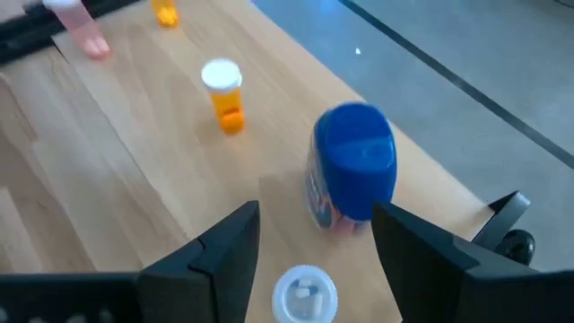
**Between the blue bottle at [352, 161] and the orange bottle at [221, 77], which would max() with key set to pixel x return, the blue bottle at [352, 161] or the orange bottle at [221, 77]?**
the blue bottle

**After turning the image 90 degrees counterclockwise, is the blue bottle at [352, 161] above or below the pink bottle at [86, 36]?**
above

**If you scatter-plot the objects' pixel coordinates on matplotlib's default y-up axes without inverting them, which of the orange bottle at [221, 77] or the blue bottle at [352, 161] is plotted higher?**
the blue bottle

**Once the picture is rotated 180 degrees, which would have the smaller top-origin y pixel value, the pink bottle at [86, 36] or the blue bottle at [352, 161]?**
the blue bottle

**Suppose a cable pulls the blue bottle at [352, 161] and the pink bottle at [86, 36] toward the lens at the same speed. Does the blue bottle at [352, 161] arrive first?**
yes

**Which wording, closer to or farther from, turns 'the pink bottle at [86, 36] is ___ the lens than the blue bottle at [352, 161]' into an incorrect statement?**
closer to

